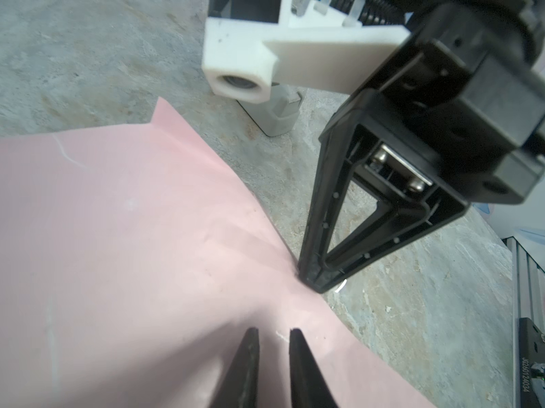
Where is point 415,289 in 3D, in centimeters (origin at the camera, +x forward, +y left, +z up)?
(27.2, -17.3, -9.7)

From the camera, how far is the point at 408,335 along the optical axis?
0.234 metres

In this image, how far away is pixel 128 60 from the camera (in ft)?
0.772

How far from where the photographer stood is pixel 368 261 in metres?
0.118

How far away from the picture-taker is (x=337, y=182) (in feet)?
0.343

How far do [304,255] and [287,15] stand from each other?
4.21 inches

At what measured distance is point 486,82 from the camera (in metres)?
0.069

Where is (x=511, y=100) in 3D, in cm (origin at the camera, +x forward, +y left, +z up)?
(7.0, -7.4, 3.0)

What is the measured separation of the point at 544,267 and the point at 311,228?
665mm

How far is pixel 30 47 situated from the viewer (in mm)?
195

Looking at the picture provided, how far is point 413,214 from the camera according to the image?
0.348 feet

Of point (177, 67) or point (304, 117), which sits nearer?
point (177, 67)

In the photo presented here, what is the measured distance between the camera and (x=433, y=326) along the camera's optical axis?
257 millimetres

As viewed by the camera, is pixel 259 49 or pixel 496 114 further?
pixel 259 49

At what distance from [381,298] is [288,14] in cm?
24.7

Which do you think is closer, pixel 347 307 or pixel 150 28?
pixel 347 307

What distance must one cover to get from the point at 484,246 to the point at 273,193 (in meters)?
0.427

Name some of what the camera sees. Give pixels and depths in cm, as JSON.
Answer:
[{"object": "small grey block", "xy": [281, 114], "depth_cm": 26.0}]
